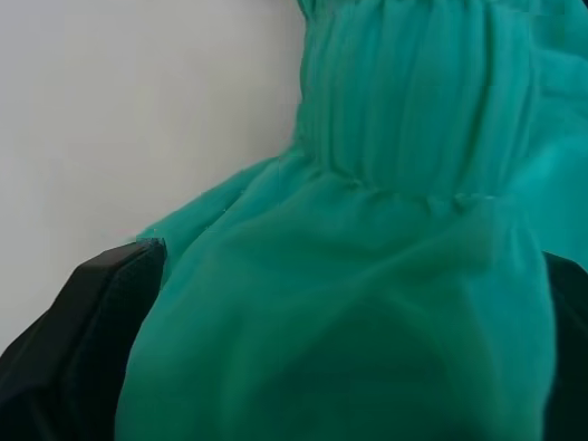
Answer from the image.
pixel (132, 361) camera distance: 8.2 cm
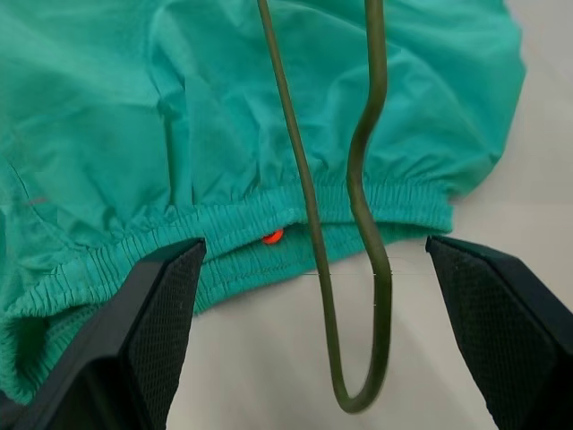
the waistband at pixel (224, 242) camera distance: 14.2 cm
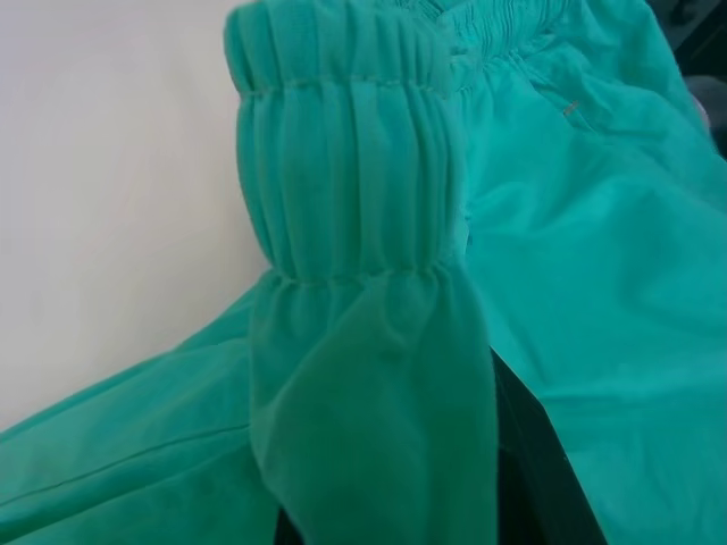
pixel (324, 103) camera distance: 6.9 cm
